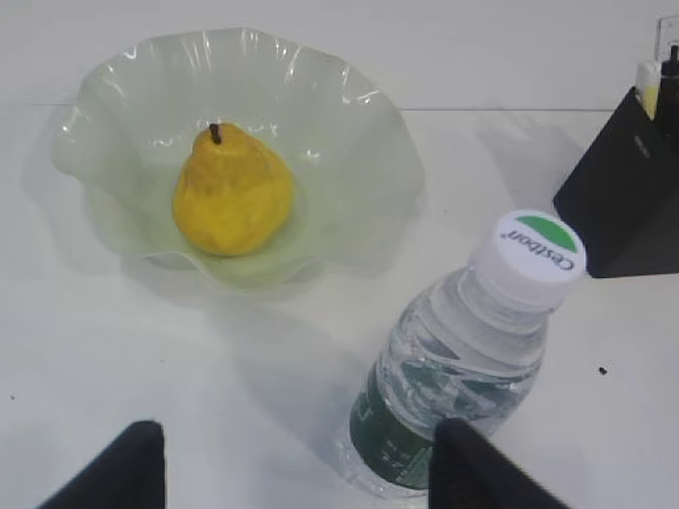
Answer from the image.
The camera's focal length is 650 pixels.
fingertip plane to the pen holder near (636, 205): 29 cm
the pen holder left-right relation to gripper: right
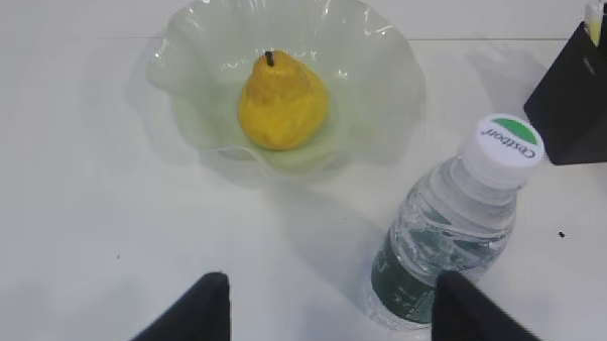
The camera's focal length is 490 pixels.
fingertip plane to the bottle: 12 cm
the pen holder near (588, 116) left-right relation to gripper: right
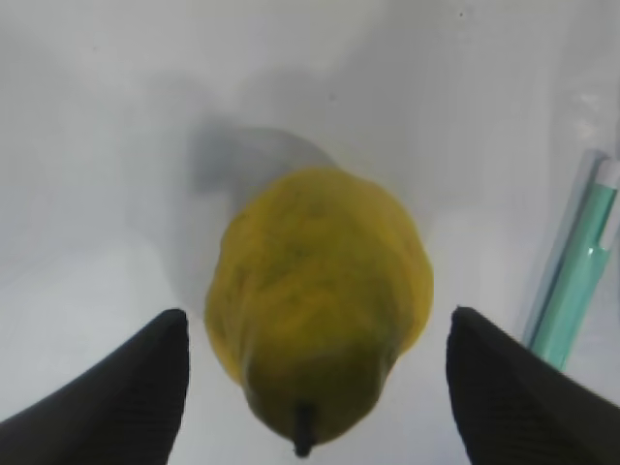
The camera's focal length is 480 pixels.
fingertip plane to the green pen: 8 cm
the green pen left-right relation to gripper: right
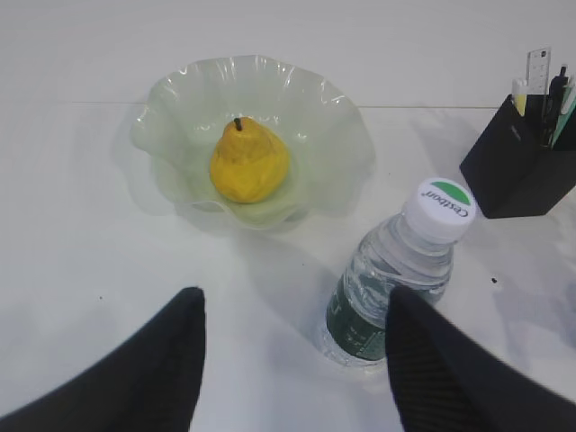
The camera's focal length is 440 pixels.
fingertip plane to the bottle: 11 cm
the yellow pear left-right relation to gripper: left
